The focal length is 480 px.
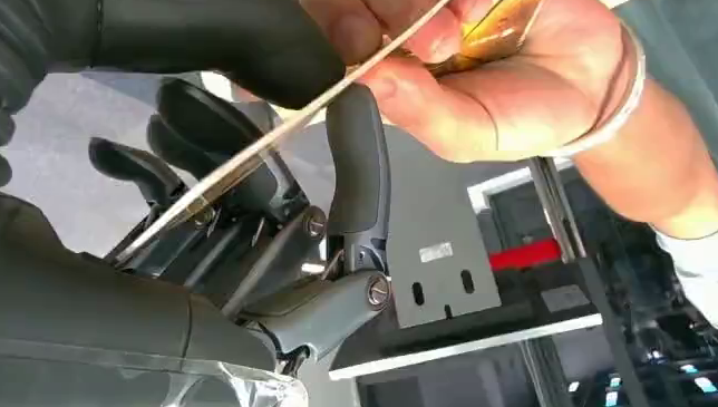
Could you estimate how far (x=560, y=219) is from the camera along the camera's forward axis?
4.042ft

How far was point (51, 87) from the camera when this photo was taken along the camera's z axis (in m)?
1.580

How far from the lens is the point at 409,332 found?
974mm

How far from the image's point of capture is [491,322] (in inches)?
36.57

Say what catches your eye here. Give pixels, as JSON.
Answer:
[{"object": "card", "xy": [311, 108]}]

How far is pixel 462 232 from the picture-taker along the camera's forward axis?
1.030 metres

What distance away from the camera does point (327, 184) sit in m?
2.933

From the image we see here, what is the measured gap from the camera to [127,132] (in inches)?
75.08

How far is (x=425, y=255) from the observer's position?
1.036 m
